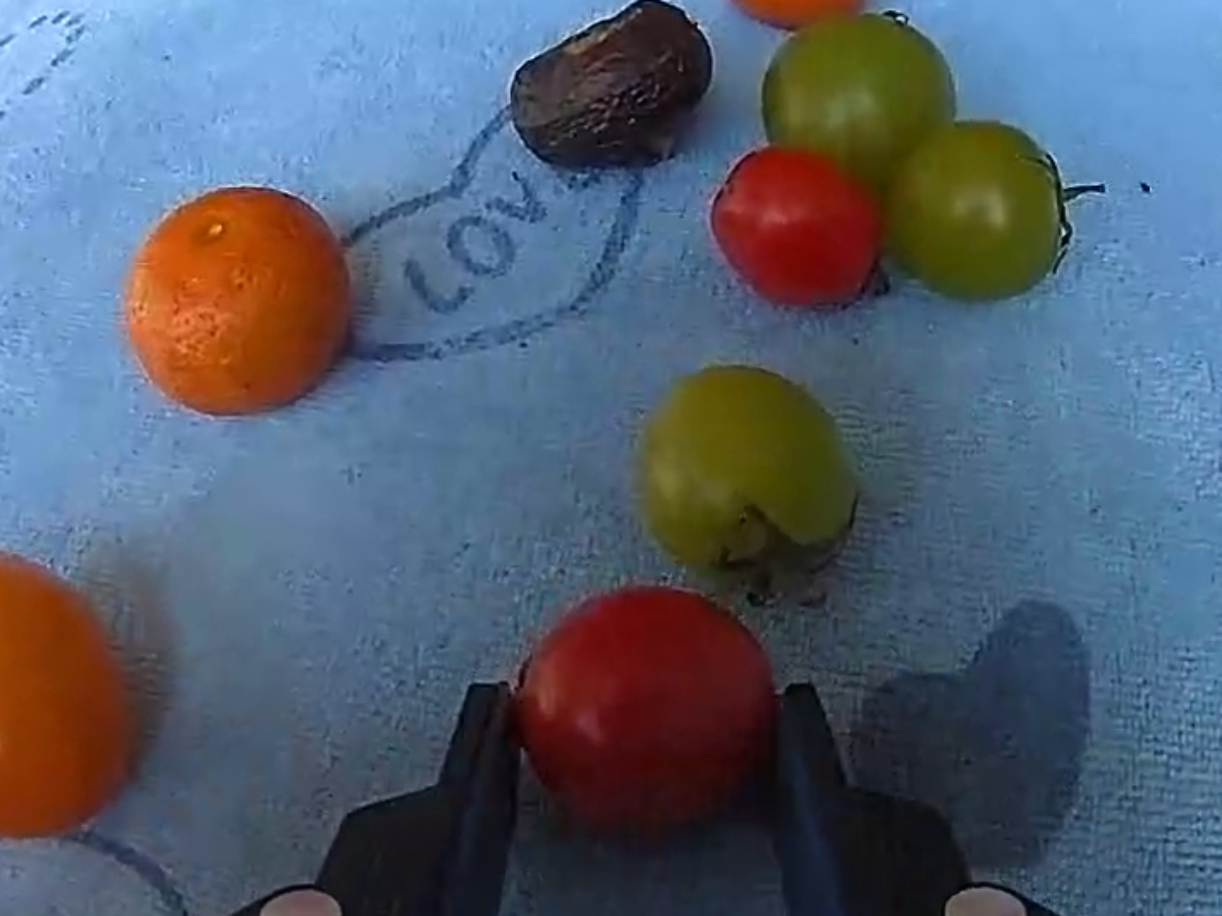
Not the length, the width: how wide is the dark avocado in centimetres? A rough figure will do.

4 centimetres

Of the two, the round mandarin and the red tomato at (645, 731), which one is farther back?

the round mandarin

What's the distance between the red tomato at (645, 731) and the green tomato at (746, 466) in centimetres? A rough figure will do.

4 centimetres

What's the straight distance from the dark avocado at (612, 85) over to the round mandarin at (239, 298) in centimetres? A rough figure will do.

8 centimetres

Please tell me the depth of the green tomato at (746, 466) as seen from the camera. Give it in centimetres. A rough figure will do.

13 centimetres

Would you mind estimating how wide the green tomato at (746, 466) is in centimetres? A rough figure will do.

3 centimetres

